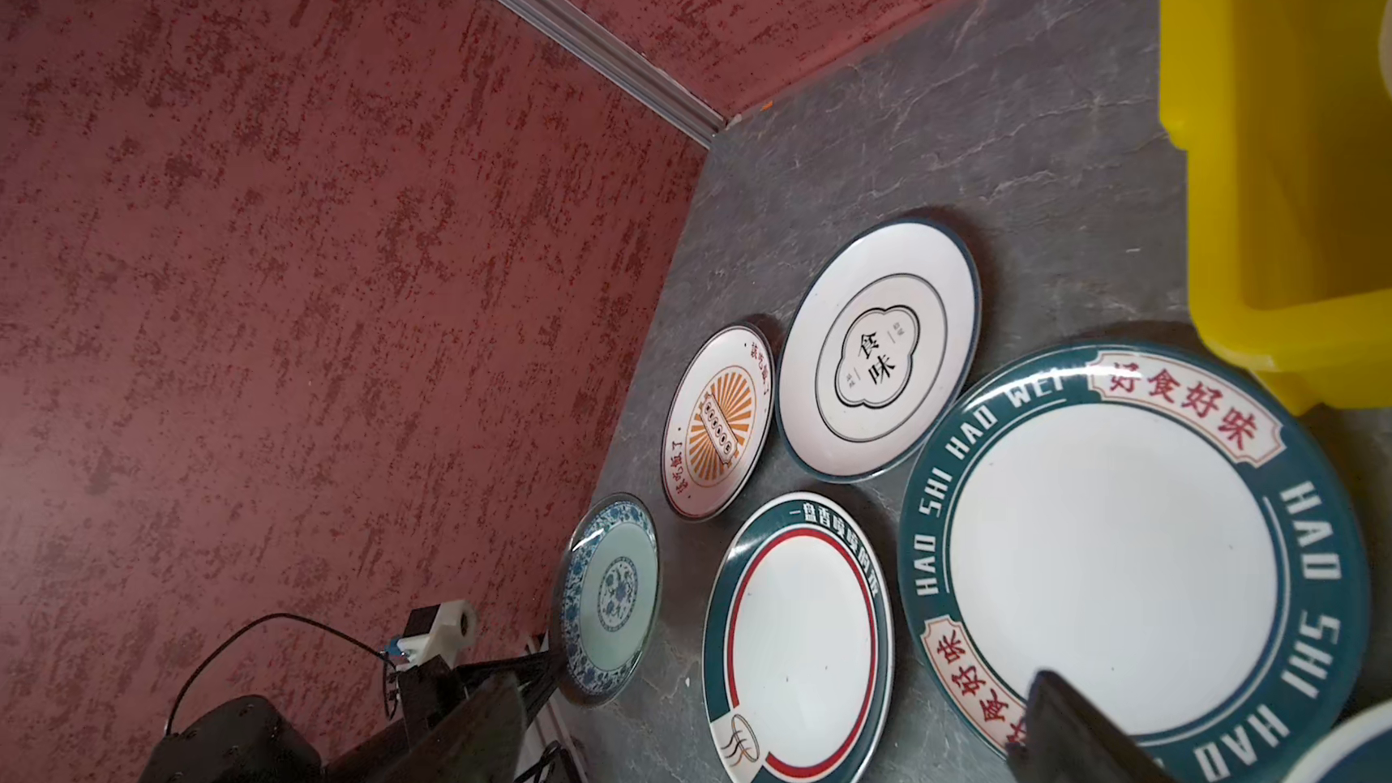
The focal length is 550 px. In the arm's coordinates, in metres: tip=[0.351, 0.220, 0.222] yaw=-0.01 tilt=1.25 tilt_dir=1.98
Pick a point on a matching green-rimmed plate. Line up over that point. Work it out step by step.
Matching green-rimmed plate: pixel (1127, 528)
Going straight down, the gripper lands at: (1173, 740)
Error right in the picture ~ 0.009 m (measured in the arm's xy plane; from this camera angle, the point appears left of the landing spot)
Error up in the picture ~ 0.073 m
Picture right, in the arm's axes = (cos(yaw), sin(yaw)) = (cos(-0.01), sin(-0.01)) = (1.000, -0.010)
Picture up, in the arm's axes = (-sin(yaw), cos(yaw)) = (0.010, 1.000)
Move = error right * picture right + error up * picture up = 0.009 * (1.000, -0.010) + 0.073 * (0.010, 1.000) = (0.010, 0.073) m
Target = tip + move = (0.351, 0.220) + (0.010, 0.073) = (0.361, 0.293) m
Length of the move = sqrt(0.010**2 + 0.073**2) = 0.074 m
Already lined up (within 0.02 m)? 0.074 >= 0.02, so no
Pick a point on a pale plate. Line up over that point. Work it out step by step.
Pale plate: pixel (798, 626)
Going straight down, the gripper lands at: (1173, 740)
Error right in the picture ~ -0.204 m
Error up in the picture ~ 0.072 m
Picture right, in the arm's axes = (cos(yaw), sin(yaw)) = (cos(-0.01), sin(-0.01)) = (1.000, -0.010)
Picture up, in the arm's axes = (-sin(yaw), cos(yaw)) = (0.010, 1.000)
Move = error right * picture right + error up * picture up = -0.204 * (1.000, -0.010) + 0.072 * (0.010, 1.000) = (-0.203, 0.074) m
Target = tip + move = (0.351, 0.220) + (-0.203, 0.074) = (0.148, 0.294) m
Length of the move = sqrt((-0.203)**2 + 0.074**2) = 0.216 m
Already lined up (within 0.02 m)? 0.216 >= 0.02, so no
